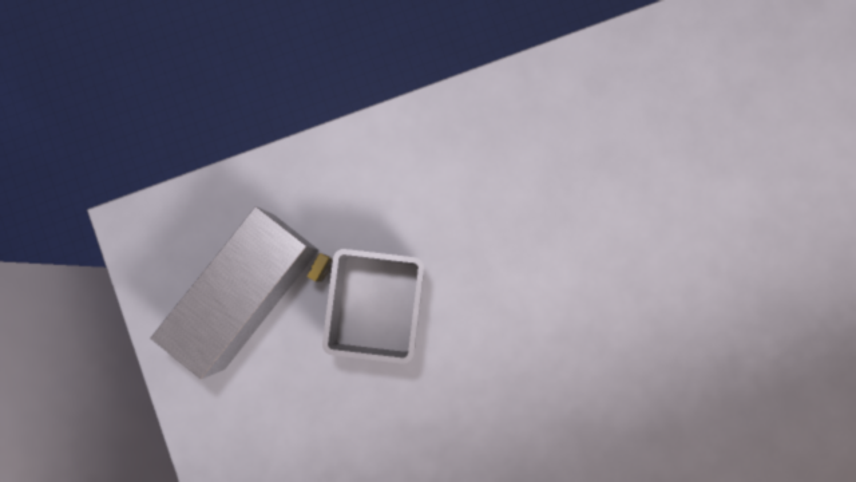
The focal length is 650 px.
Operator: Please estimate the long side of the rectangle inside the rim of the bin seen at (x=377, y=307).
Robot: 11 centimeters.
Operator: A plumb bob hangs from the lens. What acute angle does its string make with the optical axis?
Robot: 4 deg.
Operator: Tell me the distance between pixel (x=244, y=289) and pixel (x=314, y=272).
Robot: 8 centimeters.
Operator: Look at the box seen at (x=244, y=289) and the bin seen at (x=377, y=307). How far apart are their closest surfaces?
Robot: 3 centimeters.
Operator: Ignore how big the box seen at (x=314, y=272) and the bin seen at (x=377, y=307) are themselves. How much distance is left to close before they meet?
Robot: 1 centimeter.
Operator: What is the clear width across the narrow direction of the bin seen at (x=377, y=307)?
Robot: 9 centimeters.
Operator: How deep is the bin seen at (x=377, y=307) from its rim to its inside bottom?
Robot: 7 centimeters.
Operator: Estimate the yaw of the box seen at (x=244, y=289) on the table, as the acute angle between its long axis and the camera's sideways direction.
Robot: 52 deg.
